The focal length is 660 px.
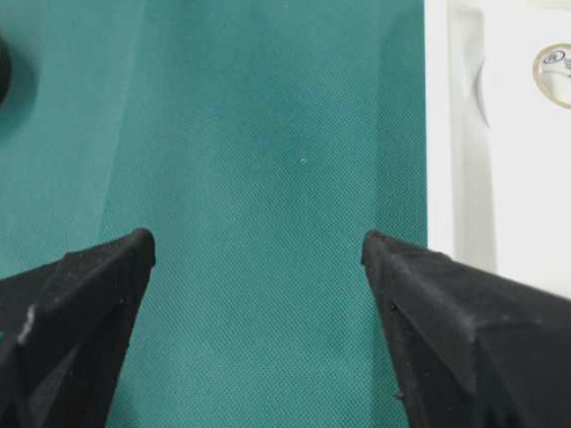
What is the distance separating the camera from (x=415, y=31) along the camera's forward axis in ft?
1.106

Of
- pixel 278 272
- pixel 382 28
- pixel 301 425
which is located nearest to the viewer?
pixel 301 425

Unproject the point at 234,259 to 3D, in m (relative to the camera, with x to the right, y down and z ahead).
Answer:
(-0.022, 0.020, 0.284)

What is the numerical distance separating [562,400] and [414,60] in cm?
27.2

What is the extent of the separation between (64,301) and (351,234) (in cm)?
20.1

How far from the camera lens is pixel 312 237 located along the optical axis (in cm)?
29.1

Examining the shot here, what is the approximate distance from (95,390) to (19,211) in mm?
188

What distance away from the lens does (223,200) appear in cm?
29.4

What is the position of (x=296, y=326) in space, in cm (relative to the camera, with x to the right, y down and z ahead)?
(0.5, 4.7, 27.5)

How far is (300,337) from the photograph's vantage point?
0.898 ft

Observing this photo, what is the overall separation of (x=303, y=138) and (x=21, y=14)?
0.503 ft

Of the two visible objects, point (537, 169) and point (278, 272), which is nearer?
point (278, 272)

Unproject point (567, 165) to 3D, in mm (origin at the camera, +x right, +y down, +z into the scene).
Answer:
(129, -22, 306)

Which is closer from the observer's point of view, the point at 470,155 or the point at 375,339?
the point at 375,339

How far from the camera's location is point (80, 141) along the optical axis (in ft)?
0.987

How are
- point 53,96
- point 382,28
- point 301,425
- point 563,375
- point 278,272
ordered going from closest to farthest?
1. point 563,375
2. point 301,425
3. point 278,272
4. point 53,96
5. point 382,28

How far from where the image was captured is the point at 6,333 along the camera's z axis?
0.087 metres

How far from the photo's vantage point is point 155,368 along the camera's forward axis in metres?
0.264

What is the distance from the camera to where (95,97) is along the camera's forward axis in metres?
0.310

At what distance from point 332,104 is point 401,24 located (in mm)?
60

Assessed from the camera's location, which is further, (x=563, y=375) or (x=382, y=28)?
(x=382, y=28)

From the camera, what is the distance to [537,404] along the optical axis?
0.258 ft

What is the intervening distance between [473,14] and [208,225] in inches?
6.88
